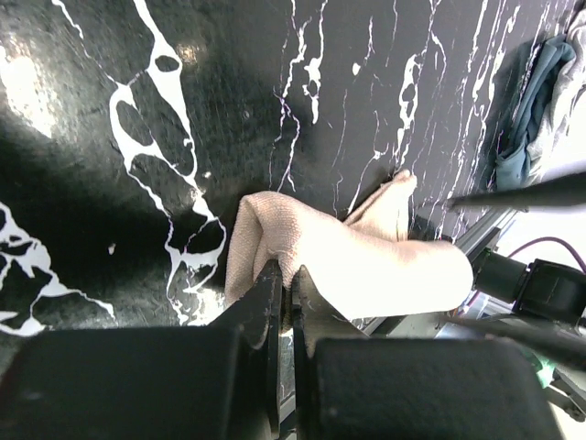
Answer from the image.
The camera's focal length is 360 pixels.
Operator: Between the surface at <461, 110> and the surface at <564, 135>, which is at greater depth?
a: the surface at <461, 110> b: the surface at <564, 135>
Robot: b
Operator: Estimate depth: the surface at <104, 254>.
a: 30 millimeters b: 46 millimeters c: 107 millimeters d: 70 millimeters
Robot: c
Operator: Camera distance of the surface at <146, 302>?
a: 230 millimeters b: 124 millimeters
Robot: b
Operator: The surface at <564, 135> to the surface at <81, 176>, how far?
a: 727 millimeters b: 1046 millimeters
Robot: a
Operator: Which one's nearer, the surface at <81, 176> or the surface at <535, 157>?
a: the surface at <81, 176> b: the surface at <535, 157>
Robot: a
